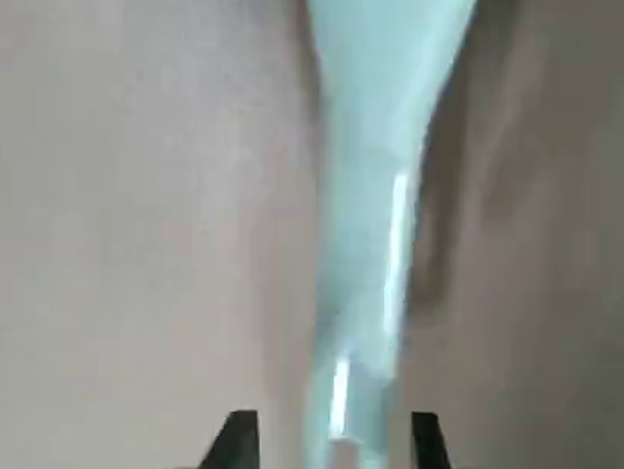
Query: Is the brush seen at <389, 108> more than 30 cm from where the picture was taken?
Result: No.
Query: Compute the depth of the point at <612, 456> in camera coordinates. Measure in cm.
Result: Approx. 25.5 cm.
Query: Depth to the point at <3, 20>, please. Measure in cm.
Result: Approx. 19.1 cm.
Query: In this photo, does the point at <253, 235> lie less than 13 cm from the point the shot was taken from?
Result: No.
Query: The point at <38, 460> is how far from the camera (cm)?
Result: Approx. 32.2 cm.
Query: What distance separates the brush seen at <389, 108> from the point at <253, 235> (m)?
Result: Approx. 0.103 m.
